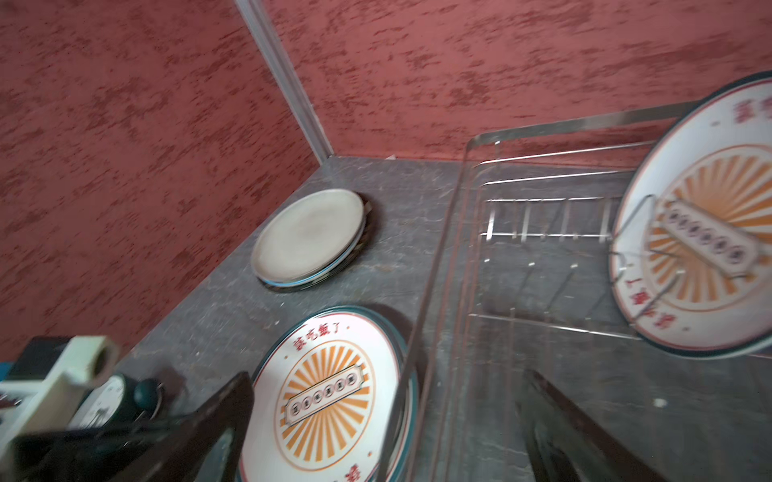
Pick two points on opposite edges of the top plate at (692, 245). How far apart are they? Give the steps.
True size ≈ 17.8 cm
Opposite edges: (690, 112), (690, 356)
Size in the image = 356 - 112 = 244 px
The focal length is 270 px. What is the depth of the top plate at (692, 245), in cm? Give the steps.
Distance from the camera = focal length * true size / size in the image = 270 * 17.8 / 244 = 19.7 cm
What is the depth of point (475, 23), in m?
0.377
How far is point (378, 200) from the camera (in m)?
0.525
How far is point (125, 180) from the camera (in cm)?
47.6
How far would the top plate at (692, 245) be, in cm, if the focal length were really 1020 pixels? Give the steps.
Distance from the camera = focal length * true size / size in the image = 1020 * 17.8 / 244 = 74.4 cm
